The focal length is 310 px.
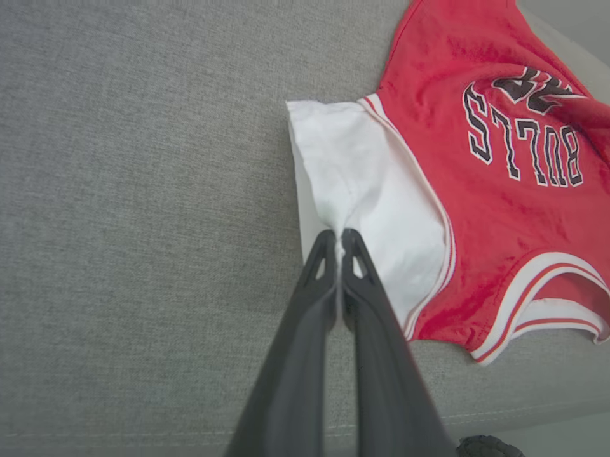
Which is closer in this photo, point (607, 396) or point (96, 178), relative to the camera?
point (96, 178)

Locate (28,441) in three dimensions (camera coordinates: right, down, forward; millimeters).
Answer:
(-113, 87, 129)

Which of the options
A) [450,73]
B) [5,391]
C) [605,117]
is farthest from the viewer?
[605,117]

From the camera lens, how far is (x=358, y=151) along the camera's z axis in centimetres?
14.6

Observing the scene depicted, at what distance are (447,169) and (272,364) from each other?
0.192 metres

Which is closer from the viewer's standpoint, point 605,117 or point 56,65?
point 56,65

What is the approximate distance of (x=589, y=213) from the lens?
25.7 centimetres

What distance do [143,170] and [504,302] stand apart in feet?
0.724

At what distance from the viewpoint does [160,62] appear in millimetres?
162

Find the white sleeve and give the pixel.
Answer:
(359, 184)

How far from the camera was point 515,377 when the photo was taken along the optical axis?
20.9cm

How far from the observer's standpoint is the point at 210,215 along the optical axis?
0.516 feet

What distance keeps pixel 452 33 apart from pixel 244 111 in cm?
18.4

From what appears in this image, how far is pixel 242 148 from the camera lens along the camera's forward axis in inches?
6.60

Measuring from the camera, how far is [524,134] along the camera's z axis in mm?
251

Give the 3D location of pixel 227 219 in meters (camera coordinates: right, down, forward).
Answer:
(-0.039, -0.005, 0.160)

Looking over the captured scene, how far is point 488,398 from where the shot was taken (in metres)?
0.200

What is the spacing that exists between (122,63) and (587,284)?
350mm
